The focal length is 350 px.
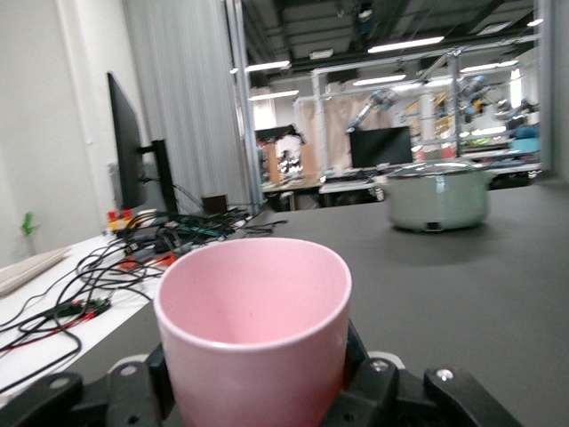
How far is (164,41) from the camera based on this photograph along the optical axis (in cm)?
253.0

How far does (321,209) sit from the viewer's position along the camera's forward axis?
4.696ft

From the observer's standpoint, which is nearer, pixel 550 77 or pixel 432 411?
pixel 432 411

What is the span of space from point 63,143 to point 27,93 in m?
0.375

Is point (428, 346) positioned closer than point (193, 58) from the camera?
Yes

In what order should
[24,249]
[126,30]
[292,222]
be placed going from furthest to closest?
[126,30] → [24,249] → [292,222]

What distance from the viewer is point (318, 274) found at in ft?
0.465

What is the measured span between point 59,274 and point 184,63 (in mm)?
2101

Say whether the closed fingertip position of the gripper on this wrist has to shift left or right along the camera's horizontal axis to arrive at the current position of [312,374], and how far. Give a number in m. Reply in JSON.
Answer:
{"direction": "right", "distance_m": 0.018}

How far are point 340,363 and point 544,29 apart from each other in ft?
5.290

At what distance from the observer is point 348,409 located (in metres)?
0.085

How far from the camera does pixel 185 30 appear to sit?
249.9cm

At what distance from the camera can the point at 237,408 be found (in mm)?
97

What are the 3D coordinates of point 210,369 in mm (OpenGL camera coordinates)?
(-21, -42, -96)

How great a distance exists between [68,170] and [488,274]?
245.2 cm

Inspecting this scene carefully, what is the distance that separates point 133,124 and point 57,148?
1.599m

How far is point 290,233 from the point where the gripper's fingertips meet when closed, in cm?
85.5

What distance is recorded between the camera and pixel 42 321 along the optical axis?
22.01 inches

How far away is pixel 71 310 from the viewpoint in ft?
1.917

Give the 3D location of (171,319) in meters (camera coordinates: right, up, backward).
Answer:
(-0.041, -0.036, -0.122)

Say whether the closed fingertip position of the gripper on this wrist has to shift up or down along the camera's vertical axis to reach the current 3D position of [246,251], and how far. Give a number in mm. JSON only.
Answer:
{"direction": "up", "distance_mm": 47}

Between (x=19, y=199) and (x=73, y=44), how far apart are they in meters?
1.078

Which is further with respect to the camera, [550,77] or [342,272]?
[550,77]

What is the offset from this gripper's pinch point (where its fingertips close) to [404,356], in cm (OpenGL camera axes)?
(12.6, -7.5, -17.5)

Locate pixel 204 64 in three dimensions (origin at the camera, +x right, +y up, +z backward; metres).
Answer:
(-0.606, 1.122, -2.519)

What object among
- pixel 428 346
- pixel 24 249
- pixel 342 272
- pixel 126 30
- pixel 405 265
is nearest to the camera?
pixel 342 272

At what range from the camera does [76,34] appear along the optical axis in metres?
2.076
